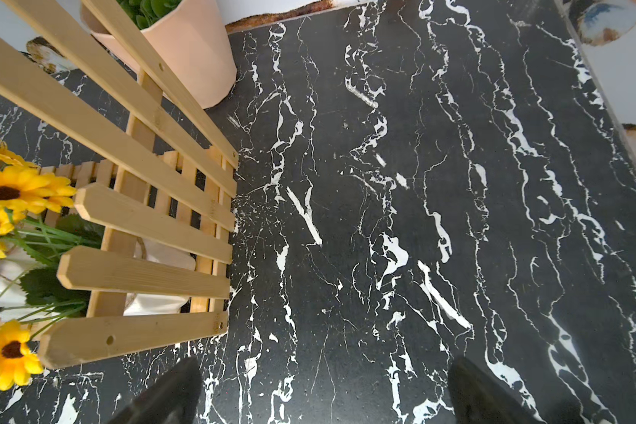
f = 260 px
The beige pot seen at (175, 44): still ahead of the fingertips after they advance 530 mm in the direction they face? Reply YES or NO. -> NO
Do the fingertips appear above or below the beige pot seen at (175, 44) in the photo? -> The fingertips appear below the beige pot seen at (175, 44) in the photo.
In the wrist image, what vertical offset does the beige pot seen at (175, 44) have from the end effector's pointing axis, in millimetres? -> That's 125 mm up, gripper frame.
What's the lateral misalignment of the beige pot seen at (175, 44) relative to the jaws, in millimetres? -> Estimate: 159 mm left.
